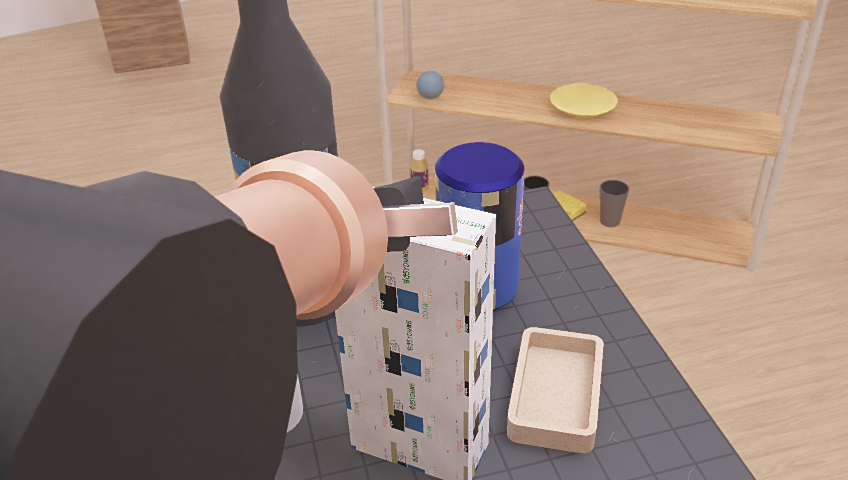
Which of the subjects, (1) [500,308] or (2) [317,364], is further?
(1) [500,308]

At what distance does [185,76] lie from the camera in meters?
2.796

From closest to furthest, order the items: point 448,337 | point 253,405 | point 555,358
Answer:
1. point 253,405
2. point 448,337
3. point 555,358

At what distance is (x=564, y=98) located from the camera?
1948 millimetres

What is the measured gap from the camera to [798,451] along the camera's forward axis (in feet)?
4.988

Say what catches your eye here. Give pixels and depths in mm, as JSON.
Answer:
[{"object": "box", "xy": [424, 352], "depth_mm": 477}]

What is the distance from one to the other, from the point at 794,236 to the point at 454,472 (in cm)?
173.6

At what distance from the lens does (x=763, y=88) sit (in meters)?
2.626

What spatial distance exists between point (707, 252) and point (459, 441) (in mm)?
1599

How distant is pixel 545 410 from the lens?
58.2cm

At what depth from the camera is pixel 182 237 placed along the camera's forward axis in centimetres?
16.5

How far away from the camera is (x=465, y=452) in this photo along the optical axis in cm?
51.5

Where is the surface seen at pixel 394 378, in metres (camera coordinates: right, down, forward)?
(-0.018, 0.083, 0.502)

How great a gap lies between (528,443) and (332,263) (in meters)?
0.305

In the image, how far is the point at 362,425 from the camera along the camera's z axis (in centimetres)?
54.3

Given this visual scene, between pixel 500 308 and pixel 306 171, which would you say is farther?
pixel 500 308

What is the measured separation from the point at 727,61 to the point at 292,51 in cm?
253.3

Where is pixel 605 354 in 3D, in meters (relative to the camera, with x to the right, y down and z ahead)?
(0.136, 0.086, 0.627)
